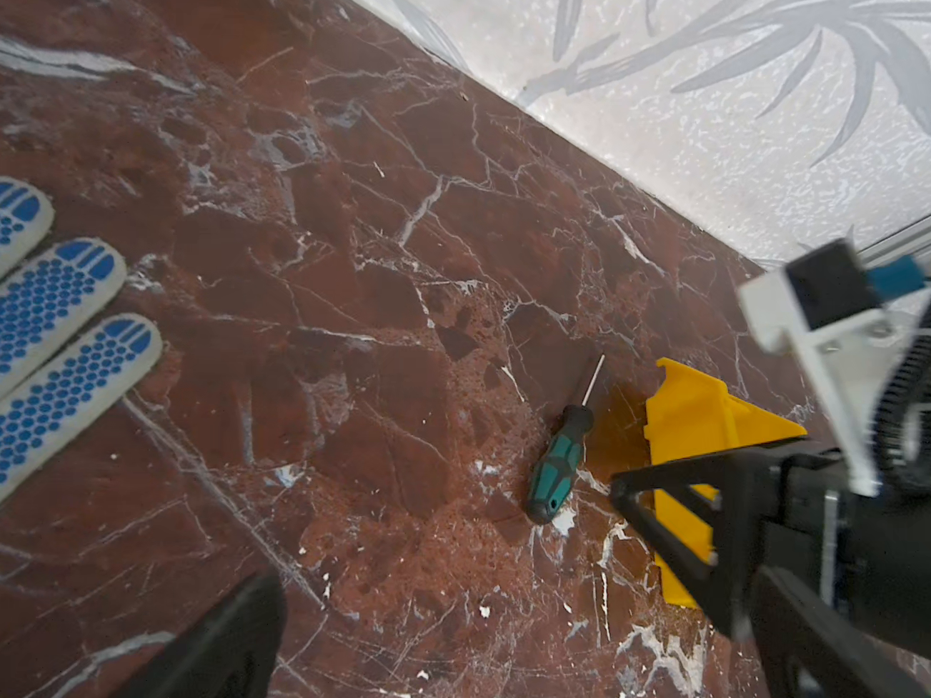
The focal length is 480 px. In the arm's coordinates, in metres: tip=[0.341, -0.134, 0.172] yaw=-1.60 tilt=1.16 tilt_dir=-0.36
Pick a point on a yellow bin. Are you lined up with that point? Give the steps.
Yellow bin: pixel (702, 420)
Where the gripper would land if it went straight down: (280, 641)
Offset right in the image ~ 0.250 m
Offset up in the image ~ 0.131 m
Image right, in the arm's axes = (cos(yaw), sin(yaw)) = (cos(-1.60), sin(-1.60)) = (-0.029, -1.000)
Image up, in the arm's axes = (-sin(yaw), cos(yaw)) = (1.000, -0.029)
Move = offset right * image right + offset up * image up = 0.250 * (-0.029, -1.000) + 0.131 * (1.000, -0.029) = (0.124, -0.254) m
New position = tip + move = (0.341, -0.134) + (0.124, -0.254) = (0.465, -0.388) m
Length of the move = sqrt(0.124**2 + (-0.254)**2) = 0.283 m
Lined up (within 0.02 m)? 0.283 >= 0.02, so no
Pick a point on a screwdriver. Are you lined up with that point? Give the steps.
Screwdriver: pixel (554, 474)
Where the gripper would land if it went straight down: (280, 641)
Offset right in the image ~ 0.132 m
Offset up in the image ~ 0.082 m
Image right, in the arm's axes = (cos(yaw), sin(yaw)) = (cos(-1.60), sin(-1.60)) = (-0.029, -1.000)
Image up, in the arm's axes = (-sin(yaw), cos(yaw)) = (1.000, -0.029)
Move = offset right * image right + offset up * image up = 0.132 * (-0.029, -1.000) + 0.082 * (1.000, -0.029) = (0.078, -0.134) m
New position = tip + move = (0.341, -0.134) + (0.078, -0.134) = (0.419, -0.268) m
Length of the move = sqrt(0.078**2 + (-0.134)**2) = 0.155 m
Lined up (within 0.02 m)? 0.155 >= 0.02, so no
